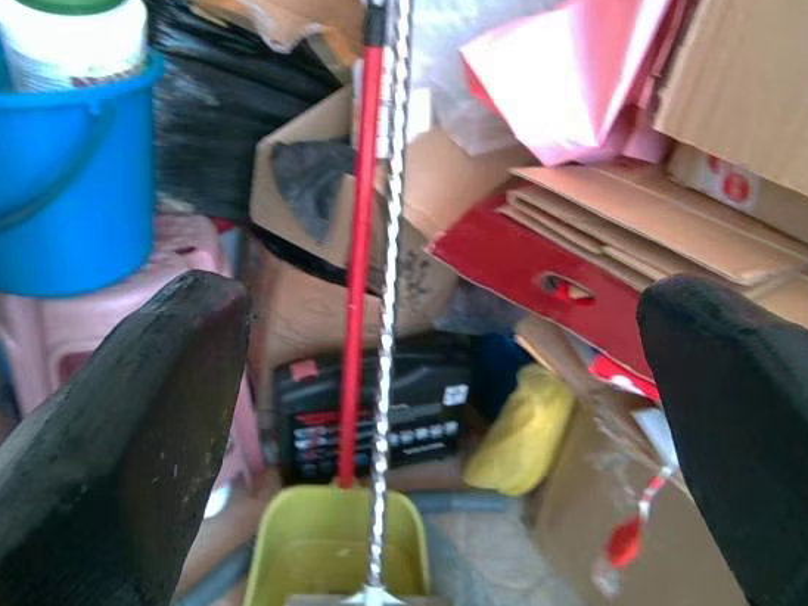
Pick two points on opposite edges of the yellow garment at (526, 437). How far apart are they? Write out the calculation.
True size: about 9.3 cm
Endpoints: (497, 420), (554, 453)
Apparent size = sqrt((554 - 497)^2 + (453 - 420)^2) = 66 px
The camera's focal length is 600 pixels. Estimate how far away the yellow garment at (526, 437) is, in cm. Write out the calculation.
Depth = focal length * true size / apparent size = 600 * 9.3 / 66 = 84.5 cm
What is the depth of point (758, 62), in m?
0.471
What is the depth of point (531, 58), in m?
0.593
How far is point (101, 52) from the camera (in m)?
0.583
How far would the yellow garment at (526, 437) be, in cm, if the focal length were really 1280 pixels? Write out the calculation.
Depth = focal length * true size / apparent size = 1280 * 9.3 / 66 = 180.4 cm
